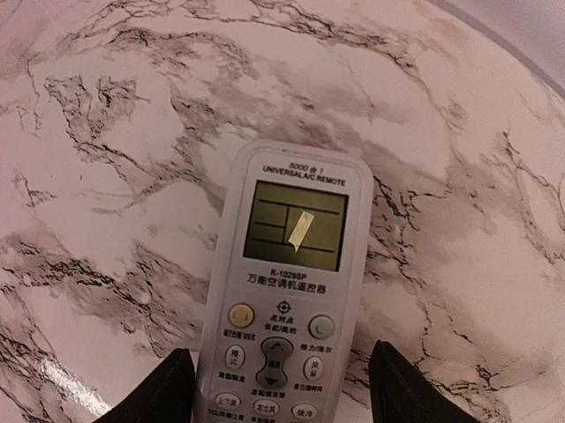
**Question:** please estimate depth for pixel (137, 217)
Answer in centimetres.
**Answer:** roughly 11.6cm

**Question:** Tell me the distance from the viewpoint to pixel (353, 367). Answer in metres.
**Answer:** roughly 0.108m

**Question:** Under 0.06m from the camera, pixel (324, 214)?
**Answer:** no

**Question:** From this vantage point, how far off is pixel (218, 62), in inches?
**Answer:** roughly 5.1in

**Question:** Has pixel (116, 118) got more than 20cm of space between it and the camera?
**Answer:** no

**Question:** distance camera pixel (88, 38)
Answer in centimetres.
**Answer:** roughly 13.4cm

